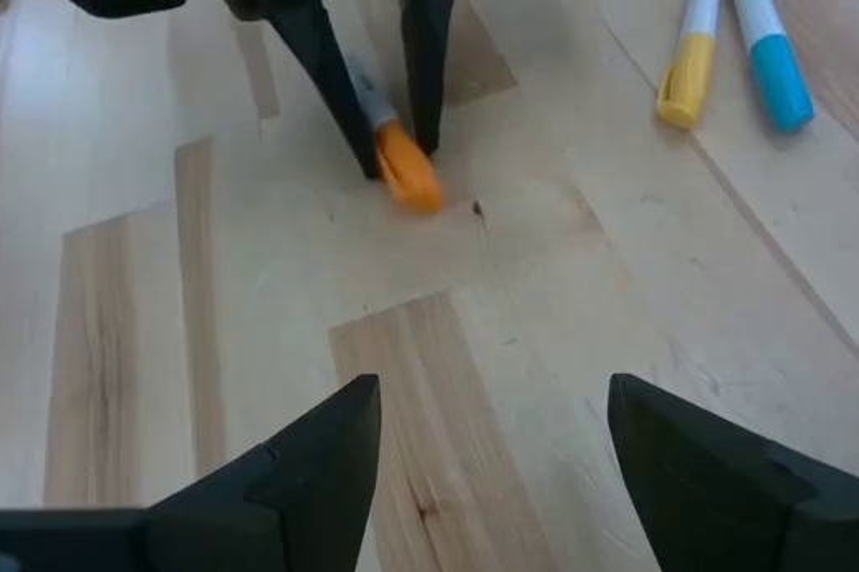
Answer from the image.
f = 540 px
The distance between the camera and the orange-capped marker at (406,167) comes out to 18 centimeters.
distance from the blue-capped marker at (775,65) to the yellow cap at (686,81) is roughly 3 centimeters
